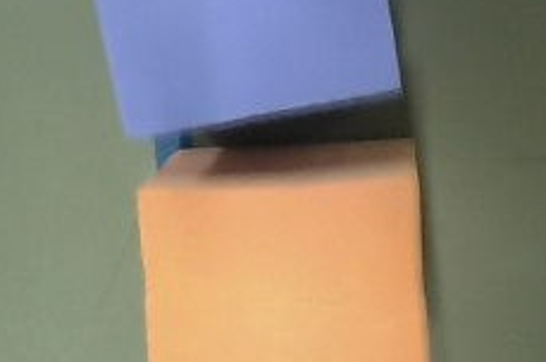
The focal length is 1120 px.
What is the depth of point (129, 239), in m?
0.296
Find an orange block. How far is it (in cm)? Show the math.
Location: (284, 296)
Endpoints: (147, 301), (420, 285)
Size in the image = sqrt((420 - 147)^2 + (301 - 285)^2) = 273 px
Real size: about 5.9 cm
Distance from the camera = focal length * real size / size in the image = 1120 * 5.9 / 273 = 24.2 cm
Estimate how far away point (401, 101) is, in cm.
28.3
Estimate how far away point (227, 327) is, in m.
0.241
